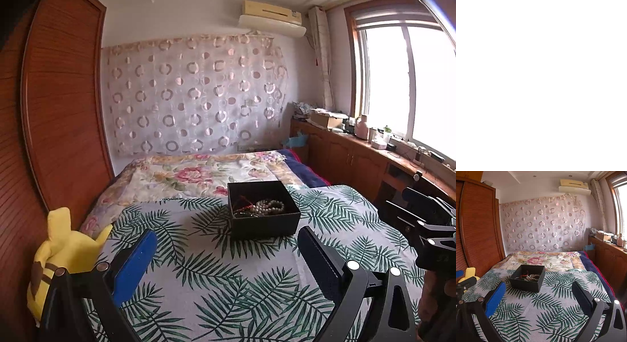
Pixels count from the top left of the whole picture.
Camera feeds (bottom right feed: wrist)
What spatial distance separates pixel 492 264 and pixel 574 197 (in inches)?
96.61

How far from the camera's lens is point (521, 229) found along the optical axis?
6.910 feet

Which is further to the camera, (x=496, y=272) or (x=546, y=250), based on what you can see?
(x=546, y=250)

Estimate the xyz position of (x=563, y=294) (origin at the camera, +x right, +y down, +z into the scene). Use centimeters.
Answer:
(8.5, 14.5, 28.1)

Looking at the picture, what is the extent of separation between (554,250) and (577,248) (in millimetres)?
649

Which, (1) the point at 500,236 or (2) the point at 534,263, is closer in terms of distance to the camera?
(2) the point at 534,263

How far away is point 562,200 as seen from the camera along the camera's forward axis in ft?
5.558

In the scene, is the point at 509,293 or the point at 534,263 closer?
the point at 509,293

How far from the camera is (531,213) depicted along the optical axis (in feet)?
6.320

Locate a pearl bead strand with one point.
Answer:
[533,276]

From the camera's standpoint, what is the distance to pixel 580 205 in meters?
1.672

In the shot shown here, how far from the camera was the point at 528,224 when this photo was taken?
2045 mm

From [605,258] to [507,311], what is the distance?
169.0cm

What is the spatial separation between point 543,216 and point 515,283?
2000 millimetres

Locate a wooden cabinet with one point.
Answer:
[618, 257]

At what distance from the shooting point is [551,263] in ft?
3.739

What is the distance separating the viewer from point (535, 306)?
0.784 ft

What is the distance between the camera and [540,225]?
2031 mm

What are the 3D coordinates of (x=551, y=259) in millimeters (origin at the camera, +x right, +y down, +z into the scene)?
(161, 44, 1276)
